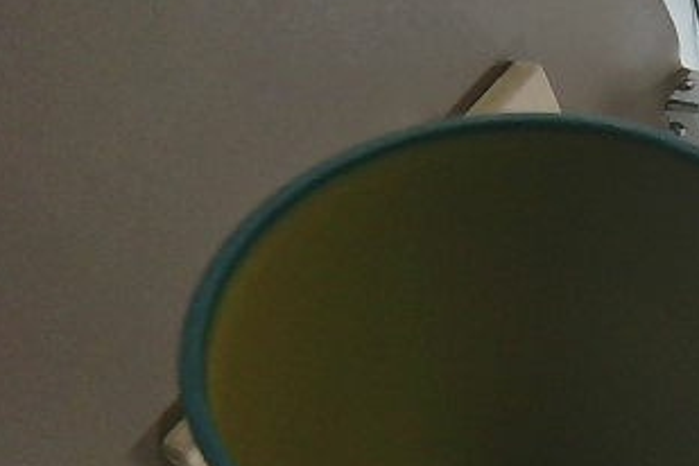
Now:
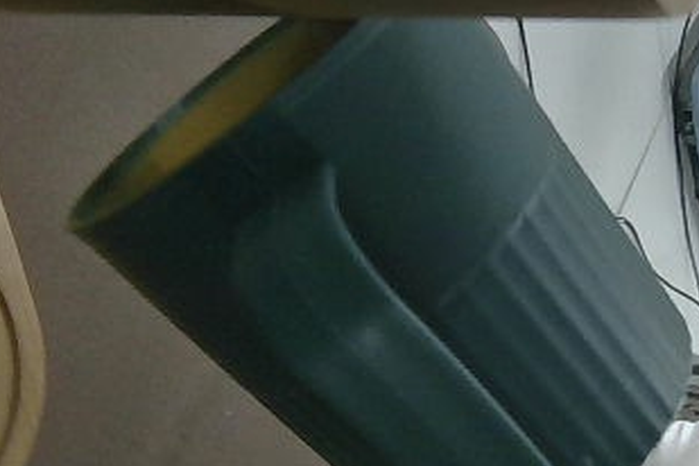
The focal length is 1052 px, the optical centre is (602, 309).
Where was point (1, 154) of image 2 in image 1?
out of view
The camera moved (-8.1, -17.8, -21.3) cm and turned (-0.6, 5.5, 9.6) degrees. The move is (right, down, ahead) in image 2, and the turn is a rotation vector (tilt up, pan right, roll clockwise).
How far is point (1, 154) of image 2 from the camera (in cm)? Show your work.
In image 1: out of view, so can't triangulate
Depth by eye ≈ 35.3 cm
